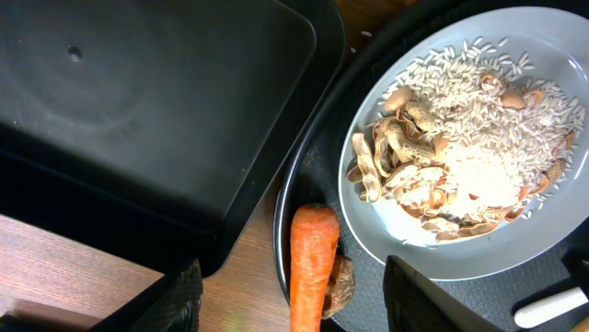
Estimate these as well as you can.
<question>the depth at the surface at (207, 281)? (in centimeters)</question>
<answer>25.0 centimeters or so.</answer>
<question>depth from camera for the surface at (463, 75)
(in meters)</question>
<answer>Close to 0.180 meters.</answer>
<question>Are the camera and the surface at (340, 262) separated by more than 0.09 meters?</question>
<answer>Yes</answer>
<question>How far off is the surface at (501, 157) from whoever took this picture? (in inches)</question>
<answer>Around 7.3 inches.</answer>
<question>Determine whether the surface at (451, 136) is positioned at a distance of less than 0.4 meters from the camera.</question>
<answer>Yes</answer>
